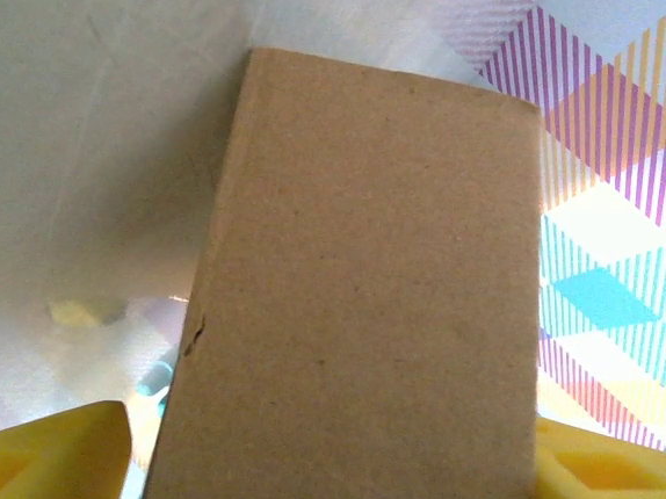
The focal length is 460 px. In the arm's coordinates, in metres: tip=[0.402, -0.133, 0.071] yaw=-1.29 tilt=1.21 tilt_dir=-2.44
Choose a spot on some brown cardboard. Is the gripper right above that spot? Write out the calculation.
Brown cardboard: at (355, 381)
Going straight down, the gripper lands at: (111, 256)
Gap right in the image ≈ 0.016 m
Gap up in the image ≈ 0.032 m (measured parallel to the ground, though from here the point appears below the landing spot)
Image right, in the arm's axes = (cos(yaw), sin(yaw)) = (cos(-1.29), sin(-1.29)) = (0.277, -0.961)
Image up, in the arm's axes = (-sin(yaw), cos(yaw)) = (0.961, 0.277)
Move = gap right · image right + gap up · image up = 0.016 · (0.277, -0.961) + 0.032 · (0.961, 0.277) = (0.035, -0.007) m
Goal = tip + move = (0.402, -0.133) + (0.035, -0.007) = (0.437, -0.140) m
Distance to move = √(0.035² + (-0.007)²) = 0.036 m
Lined up (within 0.02 m)? 0.036 ≥ 0.02, so no
